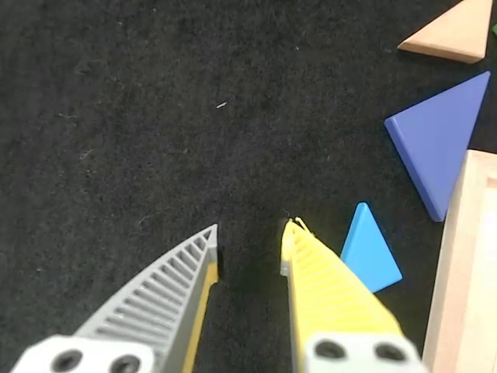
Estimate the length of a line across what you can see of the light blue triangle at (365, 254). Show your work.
Actual size ≈ 2.8 cm
Endpoints: (351, 225), (382, 288)
Apparent size = √((382 - 351)² + (288 - 225)²) = 70 px
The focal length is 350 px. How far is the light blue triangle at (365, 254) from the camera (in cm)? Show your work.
Depth = focal length × actual size / apparent size = 350 × 2.8 / 70 = 14.0 cm
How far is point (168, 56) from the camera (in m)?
0.15
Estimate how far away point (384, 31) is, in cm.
15.6
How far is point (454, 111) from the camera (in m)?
0.15
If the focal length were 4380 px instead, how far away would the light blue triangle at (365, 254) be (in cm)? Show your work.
Depth = focal length × actual size / apparent size = 4380 × 2.8 / 70 = 175.2 cm
